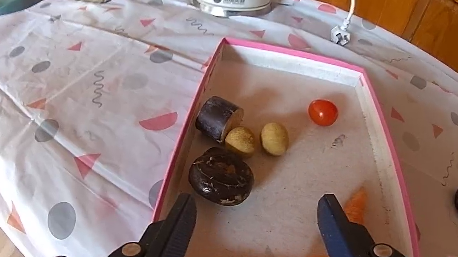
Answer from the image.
As a diptych made by cutting this image in two, which panel shows the carrot, left or right? Return JSON.
Answer:
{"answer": "right"}
If you cut out the carrot and the tan fruit located at (273, 135) and pasted them in a row reversing their left-to-right order, which would be leftmost, the carrot or the tan fruit located at (273, 135)? Return JSON.
Answer:
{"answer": "the carrot"}
If you slide a card upward over the picture from the bottom, which of the tan fruit located at (273, 135) or the carrot disappears later? Return JSON.
Answer:
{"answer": "the tan fruit"}
Turn this picture through a half turn: is the cloth located at (58, 89) then on the right or left of it? Return JSON.
Answer:
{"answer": "right"}
